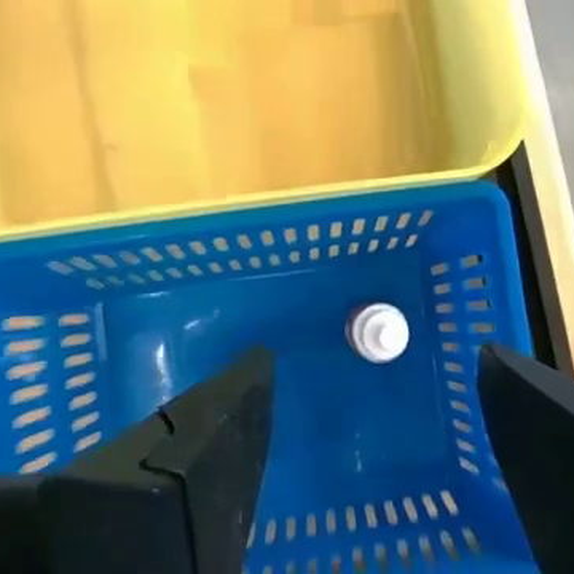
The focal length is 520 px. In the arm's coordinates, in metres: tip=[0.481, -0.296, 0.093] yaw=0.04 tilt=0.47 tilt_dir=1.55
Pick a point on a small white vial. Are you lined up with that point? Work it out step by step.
Small white vial: pixel (378, 326)
Spot straight below the gripper: (367, 363)
Gap right in the picture: about 0.002 m
Gap up in the picture: about 0.011 m
Picture right, in the arm's axes = (cos(yaw), sin(yaw)) = (cos(0.04), sin(0.04)) = (0.999, 0.040)
Picture up, in the arm's axes = (-sin(yaw), cos(yaw)) = (-0.040, 0.999)
Move = gap right * picture right + gap up * picture up = 0.002 * (0.999, 0.040) + 0.011 * (-0.040, 0.999) = (0.002, 0.011) m
New position = tip + move = (0.481, -0.296) + (0.002, 0.011) = (0.483, -0.285) m
Distance to move = sqrt(0.002^2 + 0.011^2) = 0.011 m
Lined up (within 0.02 m)? 0.011 < 0.02, so yes
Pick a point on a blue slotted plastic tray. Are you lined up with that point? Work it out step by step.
Blue slotted plastic tray: pixel (115, 311)
Spot straight below the gripper: (367, 363)
Gap right in the picture: about -0.091 m
Gap up in the picture: about 0.017 m
Picture right, in the arm's axes = (cos(yaw), sin(yaw)) = (cos(0.04), sin(0.04)) = (0.999, 0.040)
Picture up, in the arm's axes = (-sin(yaw), cos(yaw)) = (-0.040, 0.999)
Move = gap right * picture right + gap up * picture up = -0.091 * (0.999, 0.040) + 0.017 * (-0.040, 0.999) = (-0.092, 0.013) m
New position = tip + move = (0.481, -0.296) + (-0.092, 0.013) = (0.389, -0.283) m
Distance to move = sqrt((-0.092)^2 + 0.013^2) = 0.093 m
Lined up (within 0.02 m)? 0.093 >= 0.02, so no
